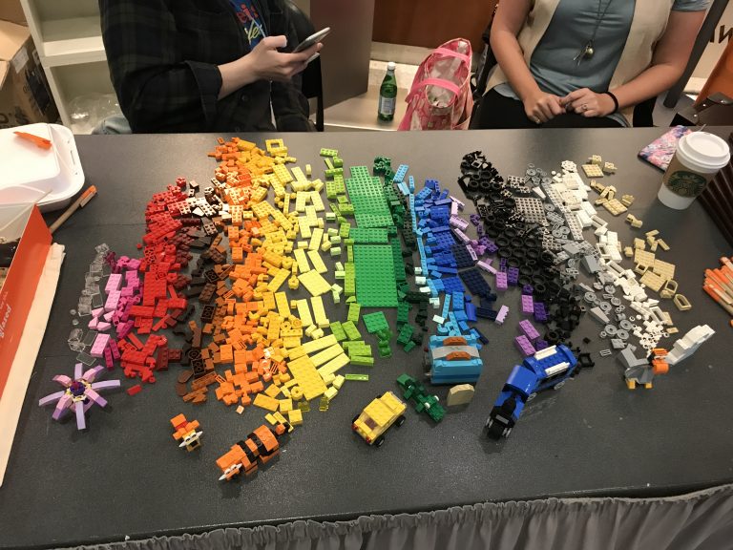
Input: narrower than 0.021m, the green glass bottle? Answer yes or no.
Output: No.
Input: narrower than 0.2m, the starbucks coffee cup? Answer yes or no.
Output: Yes.
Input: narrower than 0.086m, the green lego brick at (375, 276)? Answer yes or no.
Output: Yes.
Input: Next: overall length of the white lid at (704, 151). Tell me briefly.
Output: Roughly 0.09m.
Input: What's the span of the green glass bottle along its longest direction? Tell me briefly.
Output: Probably 0.18m.
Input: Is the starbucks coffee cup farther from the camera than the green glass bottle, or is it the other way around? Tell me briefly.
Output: The green glass bottle is the more distant one.
